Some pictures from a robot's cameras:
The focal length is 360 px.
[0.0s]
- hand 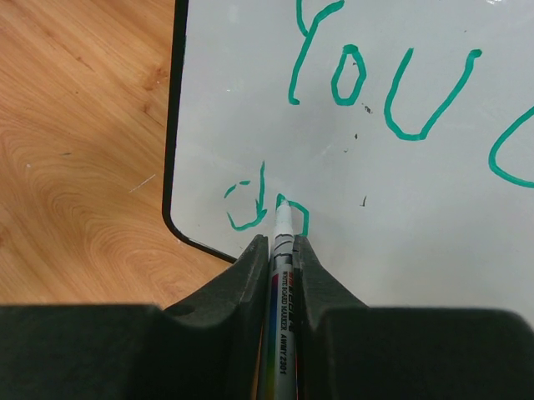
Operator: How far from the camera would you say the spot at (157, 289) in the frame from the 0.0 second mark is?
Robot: Approximately 25.3 centimetres.
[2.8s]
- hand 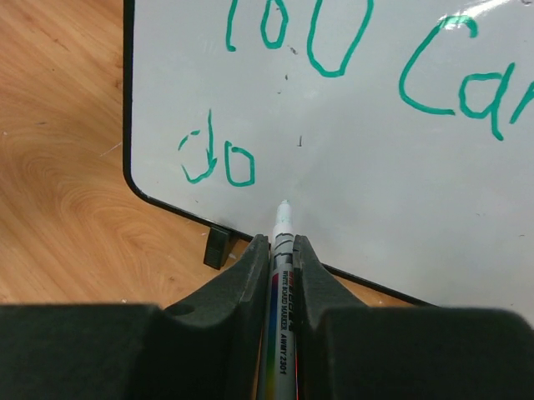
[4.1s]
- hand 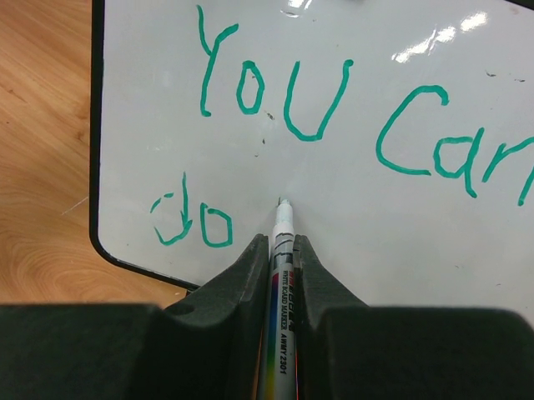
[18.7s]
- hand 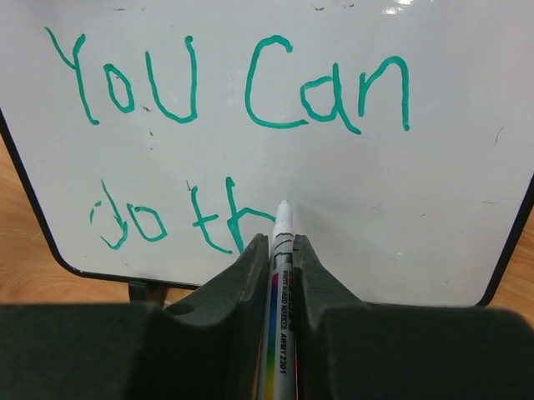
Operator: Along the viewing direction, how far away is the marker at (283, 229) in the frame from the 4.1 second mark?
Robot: Approximately 15.4 centimetres.
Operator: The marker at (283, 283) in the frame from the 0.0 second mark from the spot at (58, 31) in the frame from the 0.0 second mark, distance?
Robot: Approximately 32.9 centimetres.
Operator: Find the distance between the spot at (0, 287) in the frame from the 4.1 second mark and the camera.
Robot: Approximately 25.7 centimetres.
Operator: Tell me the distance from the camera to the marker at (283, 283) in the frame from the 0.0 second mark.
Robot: Approximately 11.8 centimetres.
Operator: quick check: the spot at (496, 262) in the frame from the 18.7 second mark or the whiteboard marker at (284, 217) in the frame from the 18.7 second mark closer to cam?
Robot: The whiteboard marker at (284, 217) in the frame from the 18.7 second mark.
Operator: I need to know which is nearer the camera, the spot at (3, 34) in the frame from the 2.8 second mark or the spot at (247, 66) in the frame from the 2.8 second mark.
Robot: The spot at (247, 66) in the frame from the 2.8 second mark.
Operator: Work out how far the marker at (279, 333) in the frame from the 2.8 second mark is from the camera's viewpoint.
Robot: Approximately 10.0 centimetres.
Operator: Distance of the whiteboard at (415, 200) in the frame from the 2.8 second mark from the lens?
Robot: Approximately 21.3 centimetres.
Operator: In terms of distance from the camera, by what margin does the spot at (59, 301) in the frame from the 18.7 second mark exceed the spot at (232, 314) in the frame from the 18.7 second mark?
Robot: Approximately 22.3 centimetres.
